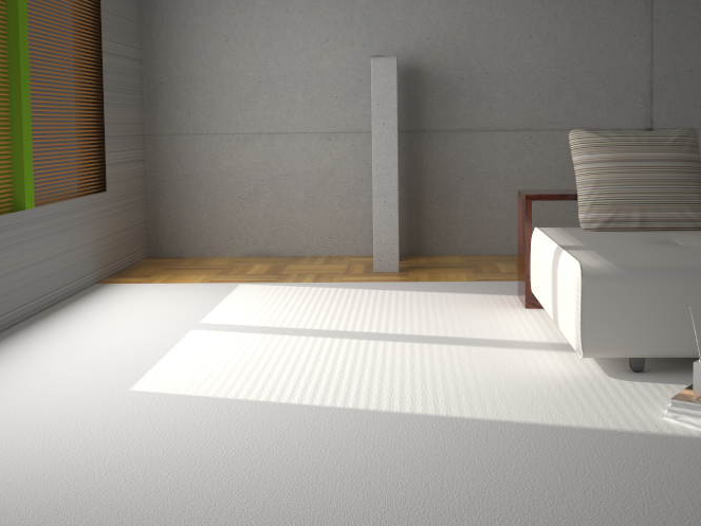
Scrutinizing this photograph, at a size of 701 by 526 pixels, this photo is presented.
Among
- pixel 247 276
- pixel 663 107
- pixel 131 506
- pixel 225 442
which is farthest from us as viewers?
pixel 663 107

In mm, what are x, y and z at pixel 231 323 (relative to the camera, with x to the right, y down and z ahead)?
(-703, 351, 5586)

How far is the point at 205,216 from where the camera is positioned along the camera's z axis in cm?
833

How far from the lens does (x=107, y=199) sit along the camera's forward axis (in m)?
7.27

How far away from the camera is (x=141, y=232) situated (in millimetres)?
8194

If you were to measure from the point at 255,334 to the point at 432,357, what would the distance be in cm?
110

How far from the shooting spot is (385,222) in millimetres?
7285

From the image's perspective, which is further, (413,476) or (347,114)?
(347,114)

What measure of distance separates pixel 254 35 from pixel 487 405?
16.7ft

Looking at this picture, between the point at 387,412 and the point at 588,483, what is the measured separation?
100 centimetres

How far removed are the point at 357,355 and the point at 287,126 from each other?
12.5ft

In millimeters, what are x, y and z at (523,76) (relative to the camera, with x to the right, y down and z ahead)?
(1505, -1613, 7973)

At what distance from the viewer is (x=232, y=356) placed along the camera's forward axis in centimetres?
480

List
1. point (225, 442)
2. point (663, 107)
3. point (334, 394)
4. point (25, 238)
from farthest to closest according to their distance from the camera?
point (663, 107)
point (25, 238)
point (334, 394)
point (225, 442)

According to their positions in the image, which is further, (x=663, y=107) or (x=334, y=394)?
(x=663, y=107)

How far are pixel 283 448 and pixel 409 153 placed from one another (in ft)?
16.5

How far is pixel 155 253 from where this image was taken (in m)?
8.41

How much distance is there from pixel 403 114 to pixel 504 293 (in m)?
2.35

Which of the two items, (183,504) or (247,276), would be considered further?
(247,276)

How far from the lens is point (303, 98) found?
8.12m

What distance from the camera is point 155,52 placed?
8.14 metres

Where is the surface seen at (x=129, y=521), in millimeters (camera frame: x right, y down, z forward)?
(-652, 758, 2857)

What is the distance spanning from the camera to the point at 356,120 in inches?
320
